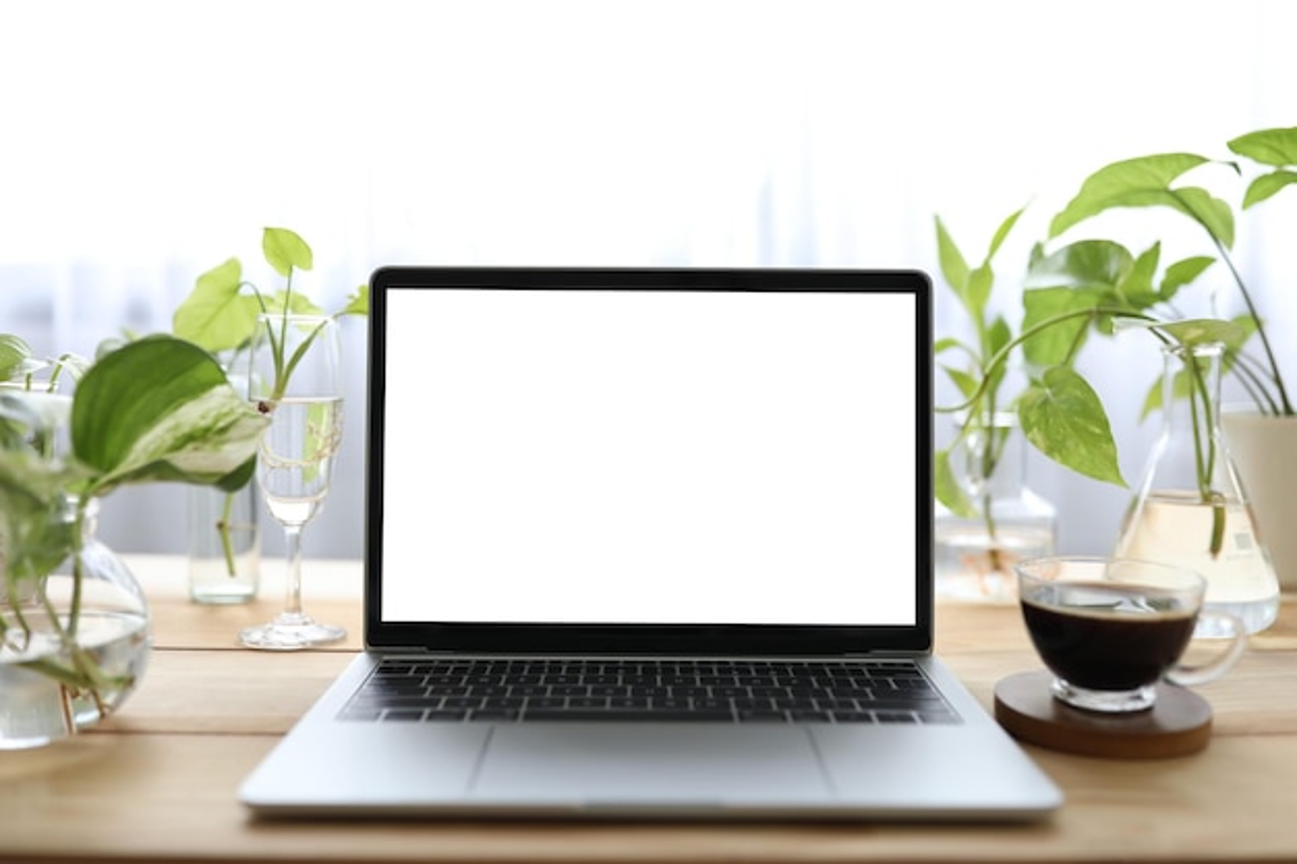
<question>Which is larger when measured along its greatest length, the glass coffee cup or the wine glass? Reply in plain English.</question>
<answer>The wine glass is the bigger object.</answer>
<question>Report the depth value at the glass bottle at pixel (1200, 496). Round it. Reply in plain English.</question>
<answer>1.13 m.</answer>
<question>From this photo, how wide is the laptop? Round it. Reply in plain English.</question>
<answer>It measures about 0.29 m.</answer>
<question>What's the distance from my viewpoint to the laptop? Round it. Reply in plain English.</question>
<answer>Somewhere near 1.05 m.</answer>
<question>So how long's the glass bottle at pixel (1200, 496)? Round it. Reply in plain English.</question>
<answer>About 0.16 m.</answer>
